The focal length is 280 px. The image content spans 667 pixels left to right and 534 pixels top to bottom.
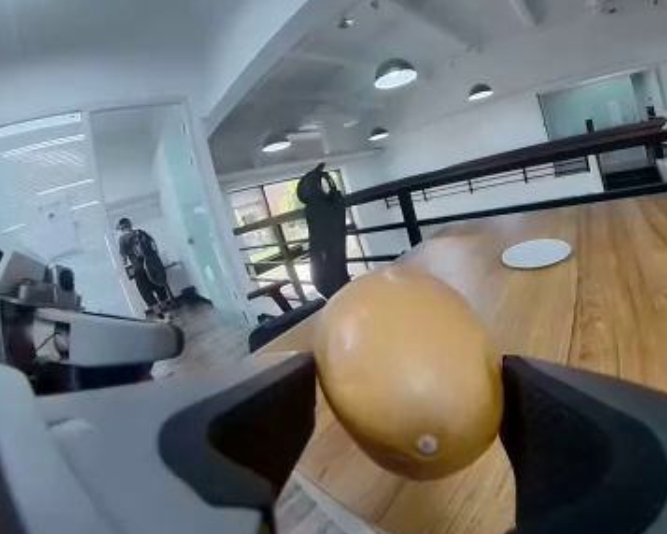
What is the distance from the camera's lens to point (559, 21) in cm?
296.2

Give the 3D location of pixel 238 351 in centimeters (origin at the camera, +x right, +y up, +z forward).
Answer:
(-90.1, -79.7, 269.4)

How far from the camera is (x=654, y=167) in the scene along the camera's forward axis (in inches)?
108.55

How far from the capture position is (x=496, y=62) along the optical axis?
4.270 metres

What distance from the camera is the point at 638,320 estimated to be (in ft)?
0.757

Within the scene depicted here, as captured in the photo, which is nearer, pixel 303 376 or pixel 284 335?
pixel 303 376

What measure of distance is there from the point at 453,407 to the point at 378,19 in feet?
16.311

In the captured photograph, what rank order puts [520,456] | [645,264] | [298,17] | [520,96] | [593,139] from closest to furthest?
[520,456]
[645,264]
[593,139]
[298,17]
[520,96]

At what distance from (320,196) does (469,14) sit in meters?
4.958

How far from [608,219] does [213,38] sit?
3.363 meters

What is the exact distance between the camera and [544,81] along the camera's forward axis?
377.2 centimetres

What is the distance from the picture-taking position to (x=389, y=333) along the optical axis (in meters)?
0.080

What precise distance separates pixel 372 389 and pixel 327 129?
22.057ft

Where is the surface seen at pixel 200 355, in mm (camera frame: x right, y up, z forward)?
(-1382, -925, 2927)

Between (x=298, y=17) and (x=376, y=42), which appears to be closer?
(x=298, y=17)

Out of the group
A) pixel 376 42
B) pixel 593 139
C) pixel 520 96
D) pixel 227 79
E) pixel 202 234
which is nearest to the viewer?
pixel 593 139

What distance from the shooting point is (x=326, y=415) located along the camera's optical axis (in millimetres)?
361

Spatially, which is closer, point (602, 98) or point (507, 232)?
point (507, 232)

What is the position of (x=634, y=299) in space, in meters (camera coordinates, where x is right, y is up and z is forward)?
(0.412, -0.067, 0.260)

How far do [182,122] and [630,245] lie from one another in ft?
11.488

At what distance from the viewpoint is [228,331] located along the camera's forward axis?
3304mm

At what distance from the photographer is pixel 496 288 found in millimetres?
472
